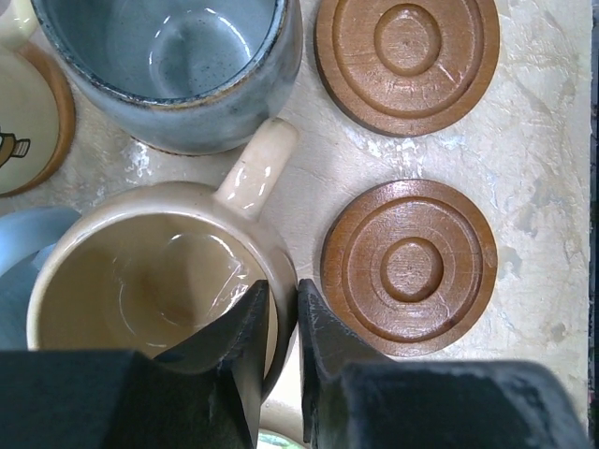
Which direction and how far sideways to align the fingertips with the tan cup at (x=141, y=270), in millimeters? Positive means right. -66
Is the pointing axis of your fingers within 49 millimetres of the dark grey-blue cup at (x=178, y=65)? No.
How far must the end effector move forward until its tips are level with the dark grey-blue cup at (x=178, y=65), in millimeters? 109
